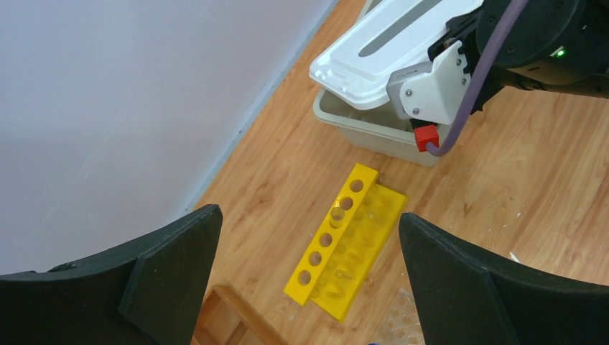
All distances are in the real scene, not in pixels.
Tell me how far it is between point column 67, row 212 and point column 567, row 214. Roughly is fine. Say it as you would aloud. eighty-one centimetres
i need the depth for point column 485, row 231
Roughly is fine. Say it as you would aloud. forty-seven centimetres
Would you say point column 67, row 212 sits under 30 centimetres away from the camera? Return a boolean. false
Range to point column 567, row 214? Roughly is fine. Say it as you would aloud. forty-four centimetres
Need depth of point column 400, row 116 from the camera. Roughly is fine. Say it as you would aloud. twenty-nine centimetres
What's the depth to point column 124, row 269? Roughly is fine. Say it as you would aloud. eight centimetres
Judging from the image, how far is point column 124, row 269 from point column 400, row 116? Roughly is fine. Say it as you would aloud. twenty-six centimetres
